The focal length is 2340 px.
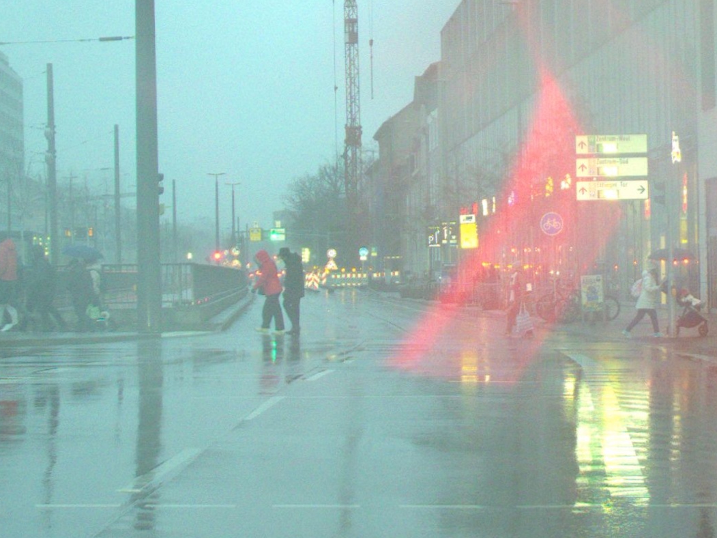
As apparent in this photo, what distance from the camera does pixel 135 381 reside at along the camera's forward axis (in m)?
40.5

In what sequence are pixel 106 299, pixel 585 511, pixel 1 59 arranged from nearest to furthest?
1. pixel 1 59
2. pixel 106 299
3. pixel 585 511

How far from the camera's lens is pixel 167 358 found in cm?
4061

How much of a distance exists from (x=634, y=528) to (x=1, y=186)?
74.1 feet

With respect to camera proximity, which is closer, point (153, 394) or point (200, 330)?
point (153, 394)

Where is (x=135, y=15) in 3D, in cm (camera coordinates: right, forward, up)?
(-384, 4042, 433)

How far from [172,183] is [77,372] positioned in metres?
6.98

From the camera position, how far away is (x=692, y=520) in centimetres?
5691

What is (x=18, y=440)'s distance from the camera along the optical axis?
40.3 m

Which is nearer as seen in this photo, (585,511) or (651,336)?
(651,336)

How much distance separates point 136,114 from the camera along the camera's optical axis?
40528 millimetres

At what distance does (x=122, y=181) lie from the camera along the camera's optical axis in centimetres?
4049

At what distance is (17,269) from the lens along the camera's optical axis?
40360 mm

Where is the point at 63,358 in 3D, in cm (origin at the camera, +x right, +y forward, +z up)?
(-510, 4043, -154)

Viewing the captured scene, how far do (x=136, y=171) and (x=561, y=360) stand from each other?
19491mm

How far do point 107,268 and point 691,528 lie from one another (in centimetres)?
2150

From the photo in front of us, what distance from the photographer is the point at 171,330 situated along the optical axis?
46.6 meters

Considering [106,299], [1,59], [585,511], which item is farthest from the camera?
[585,511]

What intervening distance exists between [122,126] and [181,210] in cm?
634

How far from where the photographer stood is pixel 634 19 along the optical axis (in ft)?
187

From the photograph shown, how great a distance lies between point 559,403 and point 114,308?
1373 cm

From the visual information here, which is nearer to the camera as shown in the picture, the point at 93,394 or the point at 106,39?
the point at 93,394

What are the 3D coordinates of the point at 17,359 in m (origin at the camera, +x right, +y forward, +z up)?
(-5.86, 40.33, -1.54)
